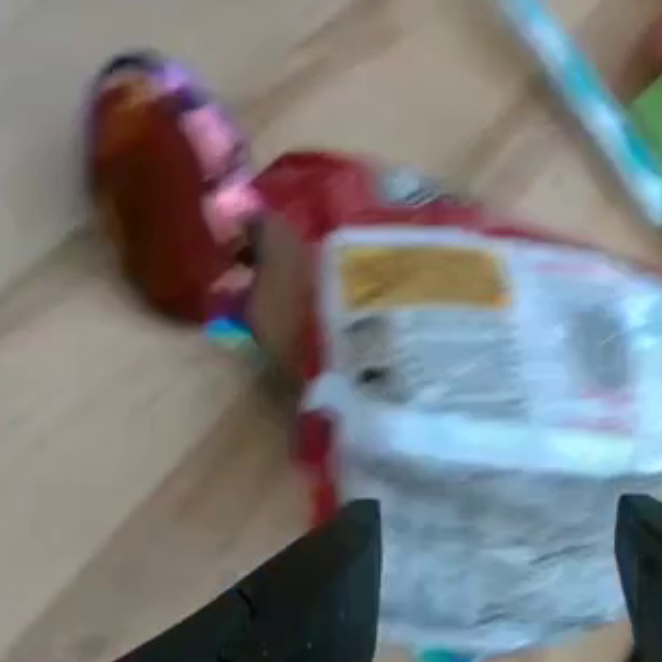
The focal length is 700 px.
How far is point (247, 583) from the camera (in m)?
0.076
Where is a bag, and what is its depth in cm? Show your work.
Pixel: (487, 390)
Endpoints: (445, 647), (476, 204)
Size in the image = sqrt((476 - 445)**2 + (647 - 204)**2) = 444 px
True size ~ 9.4 cm
Distance = focal length * true size / size in the image = 700 * 9.4 / 444 = 14.8 cm
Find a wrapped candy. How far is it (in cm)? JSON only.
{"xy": [165, 184], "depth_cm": 12.4}
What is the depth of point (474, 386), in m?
0.143
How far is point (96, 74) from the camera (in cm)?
13.4
